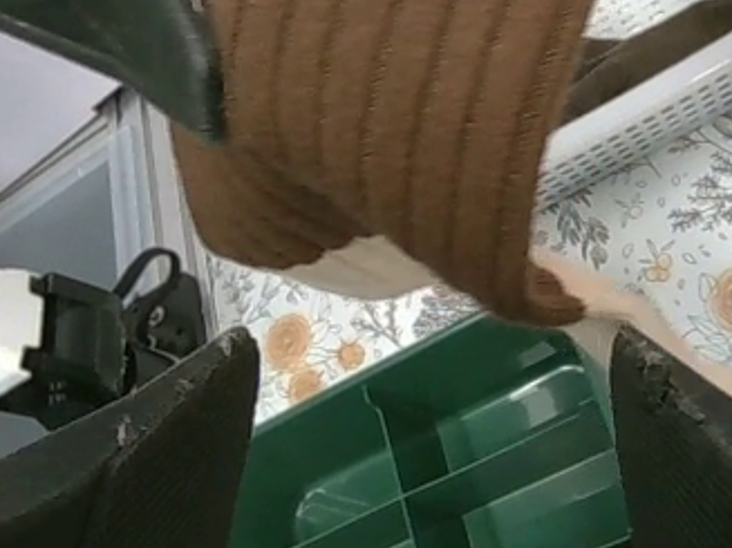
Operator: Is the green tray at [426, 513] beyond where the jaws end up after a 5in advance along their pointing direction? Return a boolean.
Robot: false
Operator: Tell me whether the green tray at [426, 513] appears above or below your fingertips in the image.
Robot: below
